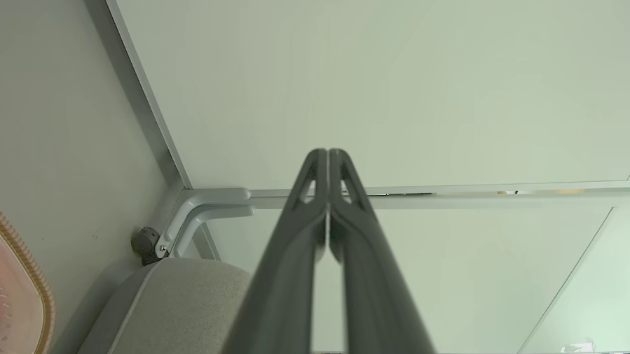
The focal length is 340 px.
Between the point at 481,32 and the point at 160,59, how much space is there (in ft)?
2.093

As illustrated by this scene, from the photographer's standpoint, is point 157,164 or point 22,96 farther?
point 157,164

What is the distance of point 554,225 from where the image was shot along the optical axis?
3.116 ft

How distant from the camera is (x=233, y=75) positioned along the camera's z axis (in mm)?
710

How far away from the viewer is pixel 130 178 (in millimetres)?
811

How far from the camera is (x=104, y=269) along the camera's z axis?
0.731m

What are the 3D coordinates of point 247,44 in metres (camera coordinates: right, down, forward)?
(-0.134, -0.265, 0.661)

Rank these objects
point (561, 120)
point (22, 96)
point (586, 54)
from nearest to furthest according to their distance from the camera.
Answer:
point (22, 96)
point (586, 54)
point (561, 120)

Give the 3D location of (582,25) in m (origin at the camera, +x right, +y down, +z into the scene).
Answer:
(0.490, -0.275, 0.582)

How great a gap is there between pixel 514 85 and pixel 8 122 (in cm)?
90.0

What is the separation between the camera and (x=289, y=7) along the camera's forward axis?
1.988 ft

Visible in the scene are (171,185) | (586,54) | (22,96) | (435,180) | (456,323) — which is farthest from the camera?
(456,323)

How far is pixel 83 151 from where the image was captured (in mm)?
659

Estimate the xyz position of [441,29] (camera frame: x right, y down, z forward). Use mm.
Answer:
(238, -276, 614)

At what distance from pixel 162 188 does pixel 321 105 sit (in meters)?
0.517

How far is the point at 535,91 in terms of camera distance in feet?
2.244

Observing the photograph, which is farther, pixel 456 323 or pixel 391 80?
pixel 456 323

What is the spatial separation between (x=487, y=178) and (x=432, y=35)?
1.366ft

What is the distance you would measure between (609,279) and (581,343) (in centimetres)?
48.2

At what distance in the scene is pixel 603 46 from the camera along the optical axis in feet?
1.980

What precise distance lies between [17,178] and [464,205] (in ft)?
3.126

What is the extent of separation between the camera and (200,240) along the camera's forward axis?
1083 millimetres
